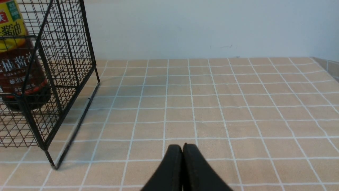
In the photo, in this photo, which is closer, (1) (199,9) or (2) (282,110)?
(2) (282,110)

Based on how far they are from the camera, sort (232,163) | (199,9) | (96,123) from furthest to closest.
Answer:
(199,9), (96,123), (232,163)

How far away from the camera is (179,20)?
0.546m

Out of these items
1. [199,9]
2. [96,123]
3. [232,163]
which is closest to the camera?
[232,163]

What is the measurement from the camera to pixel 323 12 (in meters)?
0.538

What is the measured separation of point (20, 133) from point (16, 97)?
0.143 meters

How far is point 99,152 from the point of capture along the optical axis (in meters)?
0.361

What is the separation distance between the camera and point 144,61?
23.34 inches

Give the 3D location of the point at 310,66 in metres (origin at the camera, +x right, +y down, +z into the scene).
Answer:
(0.310, -0.076, 0.551)

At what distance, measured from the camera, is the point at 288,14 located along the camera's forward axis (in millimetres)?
542

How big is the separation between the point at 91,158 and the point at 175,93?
0.659 ft

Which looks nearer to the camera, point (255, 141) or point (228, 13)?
point (255, 141)

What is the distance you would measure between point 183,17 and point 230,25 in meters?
0.111

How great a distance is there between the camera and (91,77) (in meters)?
0.537

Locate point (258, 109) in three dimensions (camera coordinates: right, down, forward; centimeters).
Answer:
(15.2, 1.7, 43.4)

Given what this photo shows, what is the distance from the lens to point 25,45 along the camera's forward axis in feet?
1.020

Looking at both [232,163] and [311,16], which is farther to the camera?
[311,16]

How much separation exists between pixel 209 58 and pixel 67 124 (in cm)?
36.0

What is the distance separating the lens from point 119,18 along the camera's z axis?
0.543 m

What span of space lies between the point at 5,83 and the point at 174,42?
0.361 meters

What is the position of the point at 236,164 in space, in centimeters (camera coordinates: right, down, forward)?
(8.7, 9.0, 33.7)

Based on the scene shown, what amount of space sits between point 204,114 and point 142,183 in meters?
0.168

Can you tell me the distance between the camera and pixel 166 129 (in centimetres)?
39.9
